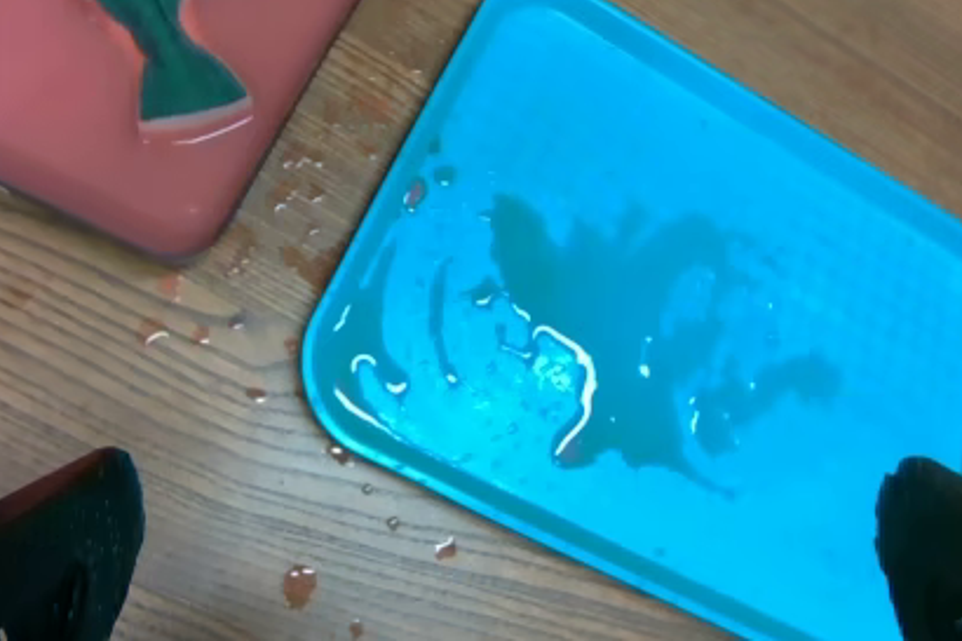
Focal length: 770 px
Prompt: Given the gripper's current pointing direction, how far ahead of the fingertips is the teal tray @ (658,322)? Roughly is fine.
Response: 29 cm

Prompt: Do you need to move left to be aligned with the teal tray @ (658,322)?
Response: No

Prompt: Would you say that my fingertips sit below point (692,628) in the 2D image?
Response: No

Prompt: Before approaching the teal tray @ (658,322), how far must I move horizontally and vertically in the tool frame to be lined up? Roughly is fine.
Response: Right 8 cm / down 17 cm

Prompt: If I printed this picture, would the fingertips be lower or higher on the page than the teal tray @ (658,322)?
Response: Lower

